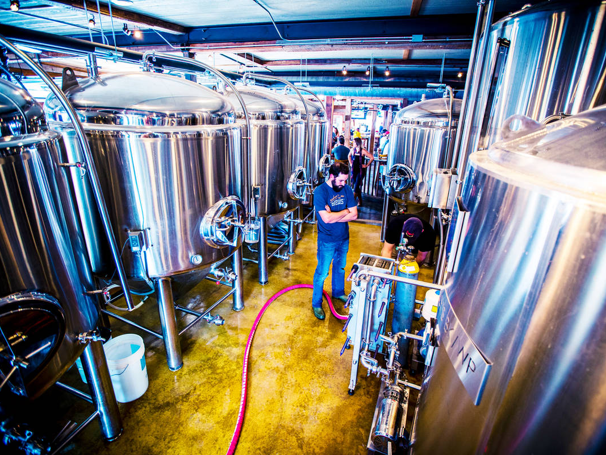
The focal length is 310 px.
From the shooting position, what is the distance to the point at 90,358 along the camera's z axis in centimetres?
208

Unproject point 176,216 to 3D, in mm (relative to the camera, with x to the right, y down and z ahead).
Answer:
(-963, -85, 2339)

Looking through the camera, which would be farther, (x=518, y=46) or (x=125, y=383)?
(x=125, y=383)

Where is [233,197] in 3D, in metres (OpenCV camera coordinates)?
(-0.63, -0.27, 2.76)

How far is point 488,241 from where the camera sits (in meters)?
1.05

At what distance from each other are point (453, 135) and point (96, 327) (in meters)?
4.28

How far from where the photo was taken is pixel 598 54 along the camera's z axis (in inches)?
71.9

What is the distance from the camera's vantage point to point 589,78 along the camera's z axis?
6.17ft

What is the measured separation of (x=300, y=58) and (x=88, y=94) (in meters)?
6.67

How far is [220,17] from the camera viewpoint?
4.34 metres

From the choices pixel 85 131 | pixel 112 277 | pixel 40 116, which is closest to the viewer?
pixel 40 116

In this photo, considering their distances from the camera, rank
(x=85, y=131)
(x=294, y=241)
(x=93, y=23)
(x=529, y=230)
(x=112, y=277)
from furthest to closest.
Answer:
1. (x=294, y=241)
2. (x=93, y=23)
3. (x=112, y=277)
4. (x=85, y=131)
5. (x=529, y=230)

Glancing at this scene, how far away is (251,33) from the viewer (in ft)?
15.6

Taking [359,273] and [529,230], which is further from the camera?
[359,273]

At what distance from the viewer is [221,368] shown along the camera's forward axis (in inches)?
122

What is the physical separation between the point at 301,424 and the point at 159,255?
5.92 ft

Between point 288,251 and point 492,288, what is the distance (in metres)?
4.69

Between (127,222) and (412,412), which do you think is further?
(412,412)

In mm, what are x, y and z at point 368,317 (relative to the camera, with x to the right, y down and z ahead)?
(510, 702, 2394)

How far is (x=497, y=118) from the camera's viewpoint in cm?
237

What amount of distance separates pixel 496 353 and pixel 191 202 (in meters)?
2.14

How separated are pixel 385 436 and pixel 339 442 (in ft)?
2.29

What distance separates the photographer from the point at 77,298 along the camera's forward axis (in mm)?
1668
